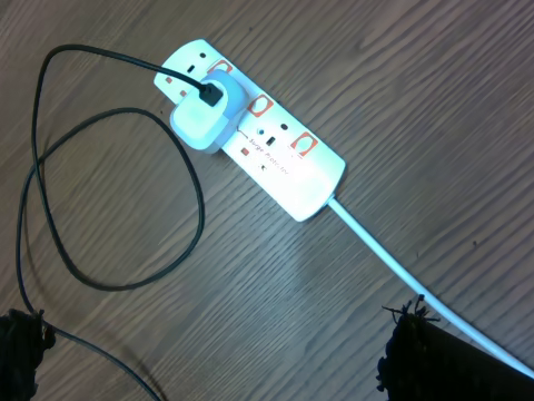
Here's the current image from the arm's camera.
Query: Straight-line distance, gripper fingertips to the charger at (201, 212)?
Result: 27.0 centimetres
Query: Is the socket at (284, 157) on the left or right of the gripper as seen in the photo?
Result: Right
Query: What's the along-axis gap between the gripper tips and the red switch at (217, 69)?
Result: 25.9 centimetres
Query: What's the forward offset of the socket at (284, 157) from the fingertips along the tool axis?
Result: 23.0 centimetres
Query: Sideways distance, fingertips to the red switch at (217, 69)?
Result: Left by 0.3 centimetres
